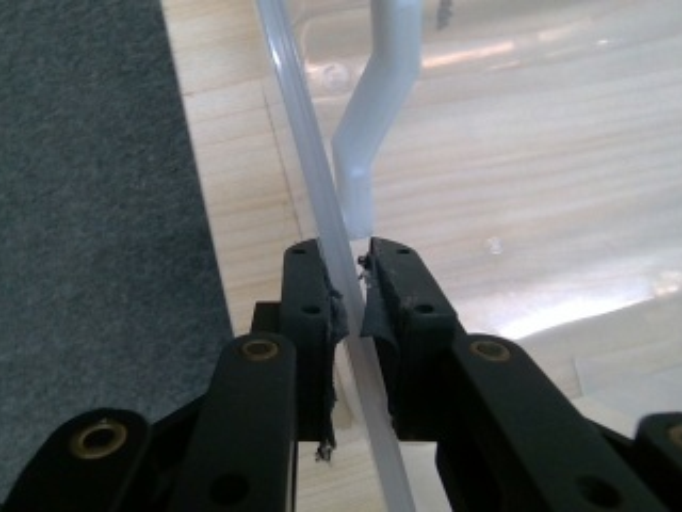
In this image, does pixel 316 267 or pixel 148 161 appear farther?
pixel 148 161

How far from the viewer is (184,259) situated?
808 mm

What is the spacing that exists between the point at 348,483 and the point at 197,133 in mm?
149

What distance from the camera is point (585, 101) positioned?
0.658 feet

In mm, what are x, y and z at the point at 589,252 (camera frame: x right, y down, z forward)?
(102, -1, 197)

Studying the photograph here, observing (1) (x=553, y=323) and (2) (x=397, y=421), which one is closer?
(2) (x=397, y=421)

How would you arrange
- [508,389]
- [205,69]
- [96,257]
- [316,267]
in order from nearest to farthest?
[508,389]
[316,267]
[205,69]
[96,257]

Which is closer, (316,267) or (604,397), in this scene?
(316,267)

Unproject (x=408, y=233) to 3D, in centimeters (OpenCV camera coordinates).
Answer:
(2.6, -0.9, 18.6)

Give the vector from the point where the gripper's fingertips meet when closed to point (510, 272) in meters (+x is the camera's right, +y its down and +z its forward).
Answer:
(0.067, -0.001, 0.078)

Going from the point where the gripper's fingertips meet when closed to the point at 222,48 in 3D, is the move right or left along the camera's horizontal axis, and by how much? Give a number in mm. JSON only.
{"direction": "left", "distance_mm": 49}

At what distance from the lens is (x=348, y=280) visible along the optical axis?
9.5cm

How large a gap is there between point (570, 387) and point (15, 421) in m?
0.890

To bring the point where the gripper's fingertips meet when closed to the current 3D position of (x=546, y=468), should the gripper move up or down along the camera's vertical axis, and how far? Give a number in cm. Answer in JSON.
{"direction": "down", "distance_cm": 1.6}

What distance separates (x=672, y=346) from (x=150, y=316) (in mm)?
762

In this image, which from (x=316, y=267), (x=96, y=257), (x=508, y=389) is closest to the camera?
(x=508, y=389)

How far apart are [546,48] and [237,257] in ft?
0.507

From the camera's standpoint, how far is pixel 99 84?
802 millimetres

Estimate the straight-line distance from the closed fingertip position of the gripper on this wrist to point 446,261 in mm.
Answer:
85

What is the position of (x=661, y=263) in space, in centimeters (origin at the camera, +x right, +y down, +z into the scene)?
(13.3, 0.3, 20.2)

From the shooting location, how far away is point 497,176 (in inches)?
7.60

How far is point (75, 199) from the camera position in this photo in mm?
785

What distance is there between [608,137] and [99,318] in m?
0.805

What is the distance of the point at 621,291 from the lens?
0.651ft

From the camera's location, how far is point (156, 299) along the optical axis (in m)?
0.797

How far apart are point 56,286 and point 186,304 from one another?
22.8cm

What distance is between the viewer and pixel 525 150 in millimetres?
195
